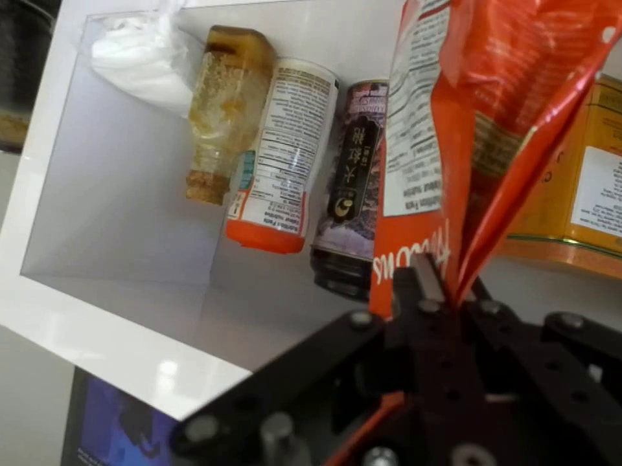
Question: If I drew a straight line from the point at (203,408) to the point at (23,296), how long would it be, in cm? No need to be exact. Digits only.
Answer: 31

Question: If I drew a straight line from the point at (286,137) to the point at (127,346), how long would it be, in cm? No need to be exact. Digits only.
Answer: 17

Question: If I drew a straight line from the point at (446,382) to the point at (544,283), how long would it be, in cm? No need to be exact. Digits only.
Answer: 32

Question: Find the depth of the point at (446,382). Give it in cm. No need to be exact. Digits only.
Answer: 9

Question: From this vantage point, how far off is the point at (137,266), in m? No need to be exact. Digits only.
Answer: 0.43

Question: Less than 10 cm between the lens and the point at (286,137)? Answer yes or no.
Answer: No.

